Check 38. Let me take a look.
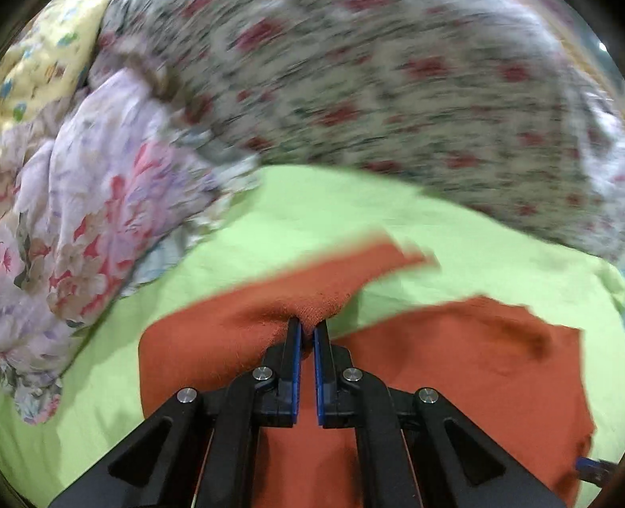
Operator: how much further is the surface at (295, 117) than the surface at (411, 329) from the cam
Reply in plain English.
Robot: Behind the surface at (411, 329), at a greater camera distance, sits the surface at (295, 117), by 9.3 cm.
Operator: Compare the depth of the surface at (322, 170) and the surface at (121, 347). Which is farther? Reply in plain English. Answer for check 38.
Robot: For the surface at (322, 170) versus the surface at (121, 347), the deeper object is the surface at (322, 170).
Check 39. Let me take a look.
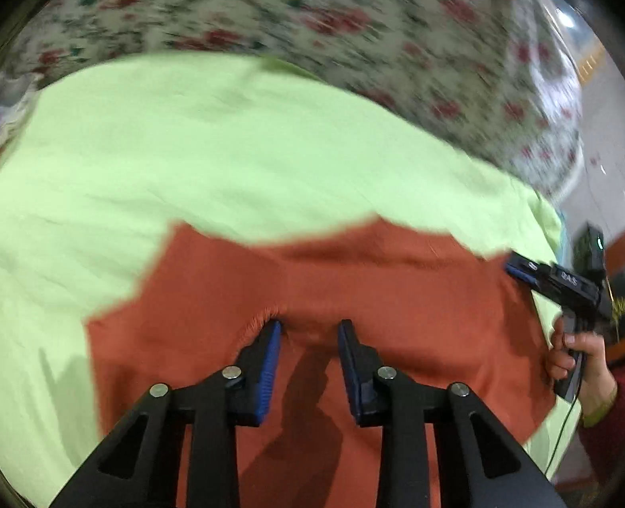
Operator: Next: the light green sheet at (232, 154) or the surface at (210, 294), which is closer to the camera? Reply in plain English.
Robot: In the depth comparison of the light green sheet at (232, 154) and the surface at (210, 294), the closer one is the surface at (210, 294).
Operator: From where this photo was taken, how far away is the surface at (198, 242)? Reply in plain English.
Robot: From the viewpoint of this photo, the surface at (198, 242) is 13.1 cm away.
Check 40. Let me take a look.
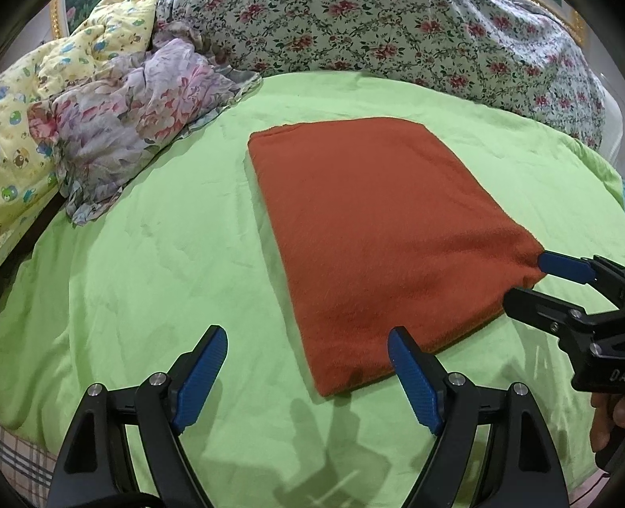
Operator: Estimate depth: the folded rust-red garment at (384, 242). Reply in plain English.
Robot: In camera coordinates, the folded rust-red garment at (384, 242) has a depth of 18.9 cm.
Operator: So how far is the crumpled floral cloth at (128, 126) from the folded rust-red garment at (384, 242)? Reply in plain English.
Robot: The 3D distance between the crumpled floral cloth at (128, 126) and the folded rust-red garment at (384, 242) comes to 43.0 cm.
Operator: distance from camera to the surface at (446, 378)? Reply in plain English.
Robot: The depth of the surface at (446, 378) is 7.3 cm.
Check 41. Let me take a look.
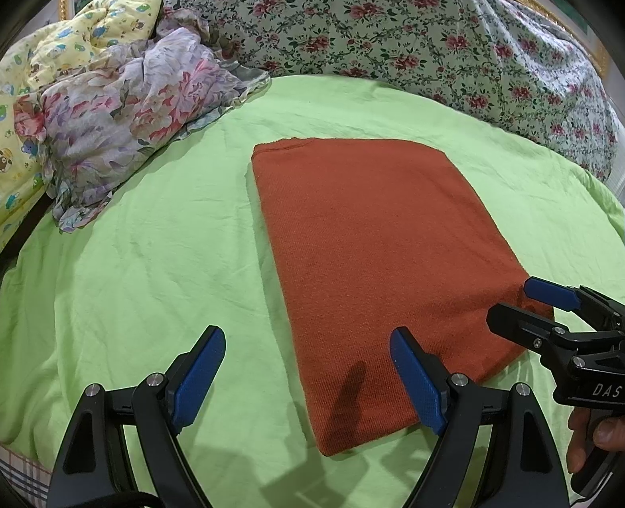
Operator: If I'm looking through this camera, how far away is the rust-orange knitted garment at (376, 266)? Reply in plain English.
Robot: By my estimate, the rust-orange knitted garment at (376, 266) is 19.0 cm from the camera.
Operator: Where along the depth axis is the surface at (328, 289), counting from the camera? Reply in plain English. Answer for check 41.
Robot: The surface at (328, 289) appears at a camera distance of 18.3 cm.
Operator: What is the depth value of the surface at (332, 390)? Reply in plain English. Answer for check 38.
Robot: The picture puts the surface at (332, 390) at a depth of 7.0 cm.
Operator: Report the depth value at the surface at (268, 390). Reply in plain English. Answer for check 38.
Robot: Along the camera's viewing axis, the surface at (268, 390) is 7.1 cm out.
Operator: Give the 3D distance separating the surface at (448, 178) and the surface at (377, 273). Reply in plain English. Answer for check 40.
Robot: The straight-line distance between the surface at (448, 178) and the surface at (377, 273) is 13.6 cm.
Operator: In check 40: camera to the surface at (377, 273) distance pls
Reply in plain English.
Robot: The distance from the camera to the surface at (377, 273) is 17.5 cm.
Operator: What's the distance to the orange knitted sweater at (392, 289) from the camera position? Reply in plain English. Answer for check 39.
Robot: In camera coordinates, the orange knitted sweater at (392, 289) has a depth of 16.6 cm.
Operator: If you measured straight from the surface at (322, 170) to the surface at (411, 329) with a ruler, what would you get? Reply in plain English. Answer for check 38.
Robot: The segment joining the surface at (322, 170) and the surface at (411, 329) has a length of 22.9 cm.
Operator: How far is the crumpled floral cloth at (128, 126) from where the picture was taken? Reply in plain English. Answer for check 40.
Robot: The crumpled floral cloth at (128, 126) lies at roughly 28.8 cm from the camera.
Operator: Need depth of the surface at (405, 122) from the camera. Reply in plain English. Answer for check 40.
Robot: The surface at (405, 122) has a depth from the camera of 28.1 cm.
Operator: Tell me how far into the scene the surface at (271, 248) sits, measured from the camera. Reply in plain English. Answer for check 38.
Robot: Measured from the camera, the surface at (271, 248) is 25.7 cm away.
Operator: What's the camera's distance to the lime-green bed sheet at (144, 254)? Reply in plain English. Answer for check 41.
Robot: The depth of the lime-green bed sheet at (144, 254) is 22.8 cm.
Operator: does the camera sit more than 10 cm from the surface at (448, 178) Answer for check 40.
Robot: yes
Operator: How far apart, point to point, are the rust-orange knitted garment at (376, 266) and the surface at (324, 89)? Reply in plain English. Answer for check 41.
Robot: A straight line from the rust-orange knitted garment at (376, 266) to the surface at (324, 89) would be 37.7 cm long.
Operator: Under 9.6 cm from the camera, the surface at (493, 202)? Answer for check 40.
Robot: no
